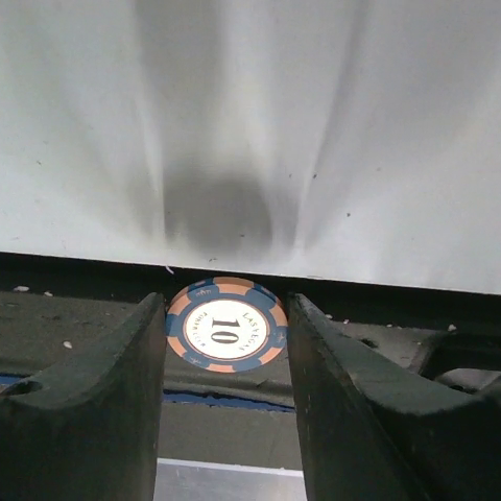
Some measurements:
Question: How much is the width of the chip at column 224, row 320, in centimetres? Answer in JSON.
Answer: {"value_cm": 3.0}

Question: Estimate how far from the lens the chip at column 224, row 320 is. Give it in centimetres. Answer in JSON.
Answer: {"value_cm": 14.3}

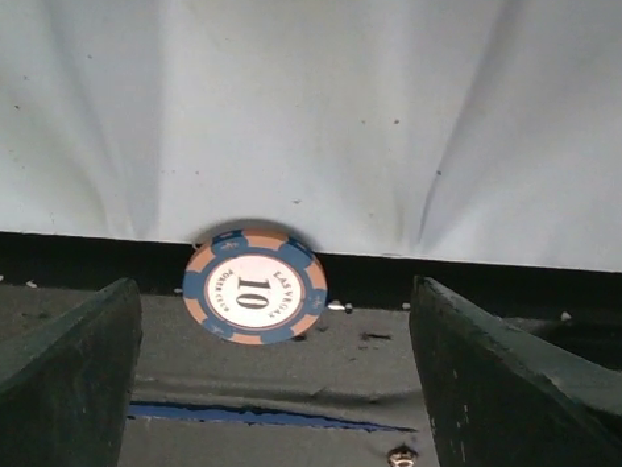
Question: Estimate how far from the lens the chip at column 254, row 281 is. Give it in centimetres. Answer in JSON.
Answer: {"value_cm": 15.7}

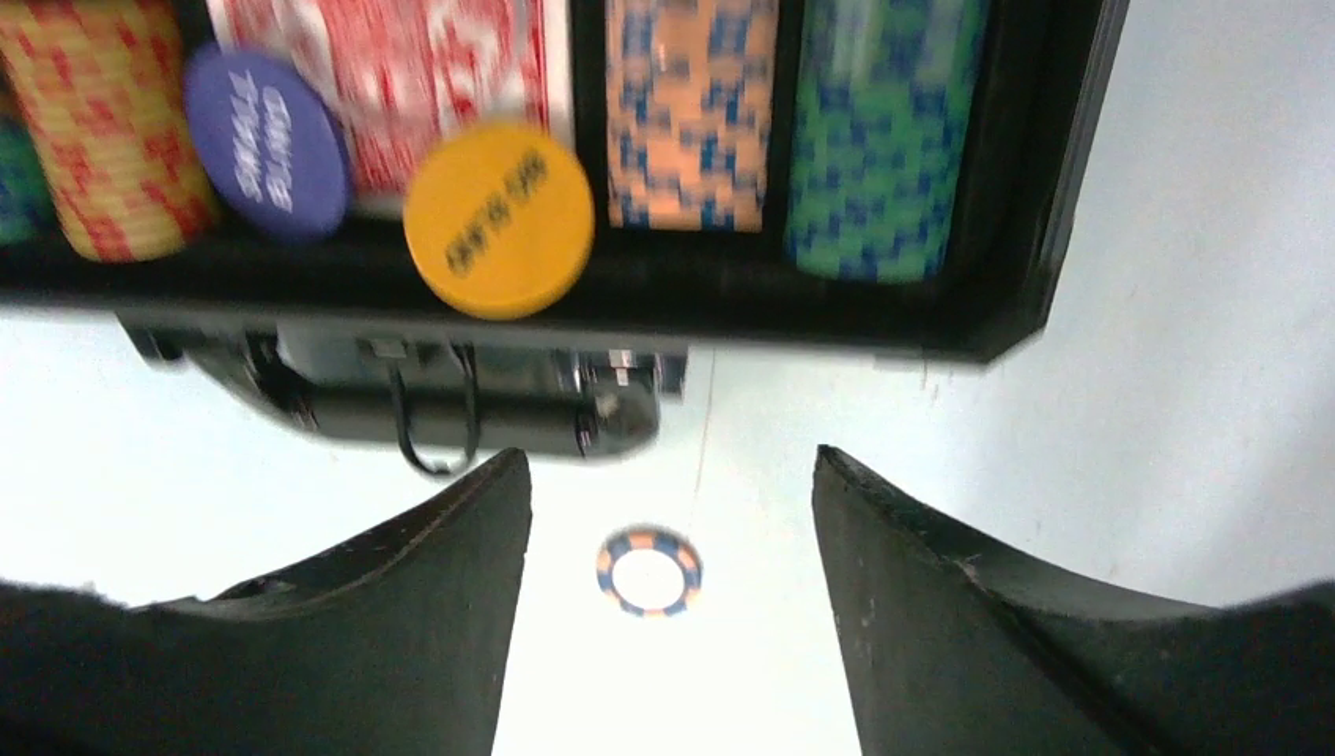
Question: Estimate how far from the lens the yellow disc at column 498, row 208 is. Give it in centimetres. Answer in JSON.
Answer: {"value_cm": 16.6}

